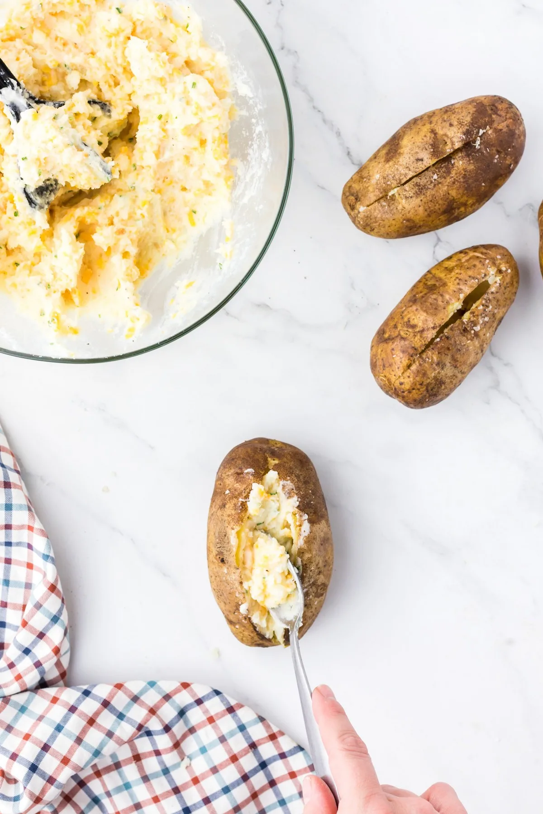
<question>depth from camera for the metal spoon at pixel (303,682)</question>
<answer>That's 58.6 cm.</answer>
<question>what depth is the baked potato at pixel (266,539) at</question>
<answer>About 57.7 cm from the camera.</answer>
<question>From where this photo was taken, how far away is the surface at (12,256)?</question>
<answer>Around 58.3 cm.</answer>
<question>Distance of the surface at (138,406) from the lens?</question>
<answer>About 64.1 cm.</answer>
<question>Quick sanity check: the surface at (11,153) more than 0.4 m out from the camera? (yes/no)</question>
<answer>Yes.</answer>
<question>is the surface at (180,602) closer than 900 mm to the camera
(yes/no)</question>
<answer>Yes.</answer>
